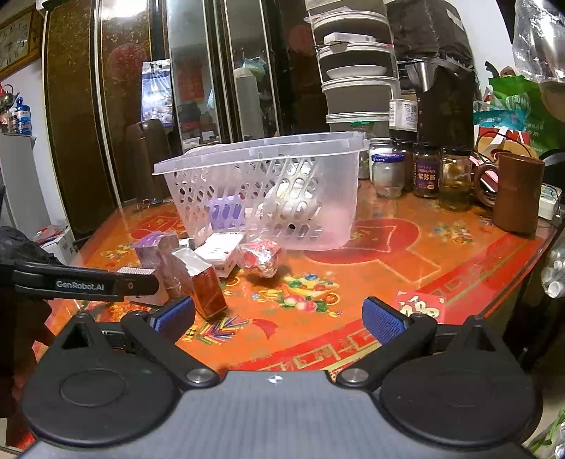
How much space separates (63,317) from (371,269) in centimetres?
37.7

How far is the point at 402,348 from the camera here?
6.7 centimetres

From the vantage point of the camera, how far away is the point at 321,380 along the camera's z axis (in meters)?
0.056

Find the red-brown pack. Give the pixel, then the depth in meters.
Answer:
[203,286], 0.209 meters

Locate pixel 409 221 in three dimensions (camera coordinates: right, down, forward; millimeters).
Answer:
(196, -21, 361)

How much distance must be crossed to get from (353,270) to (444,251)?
122 mm

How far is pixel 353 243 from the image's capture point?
0.325 m

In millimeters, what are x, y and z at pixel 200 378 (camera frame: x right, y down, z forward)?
(-19, 35, 55)

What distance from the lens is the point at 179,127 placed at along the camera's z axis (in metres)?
1.145

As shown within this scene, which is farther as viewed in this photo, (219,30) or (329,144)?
(219,30)

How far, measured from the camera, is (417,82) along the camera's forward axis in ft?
1.441

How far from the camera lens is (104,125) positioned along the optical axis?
3.239 feet

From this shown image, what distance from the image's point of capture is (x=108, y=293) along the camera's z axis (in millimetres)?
157

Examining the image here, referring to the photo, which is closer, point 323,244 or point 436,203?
point 323,244

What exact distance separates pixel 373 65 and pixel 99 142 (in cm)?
122.0

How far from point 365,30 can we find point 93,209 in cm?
138.9

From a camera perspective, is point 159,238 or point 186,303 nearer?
point 186,303

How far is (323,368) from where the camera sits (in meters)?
0.165
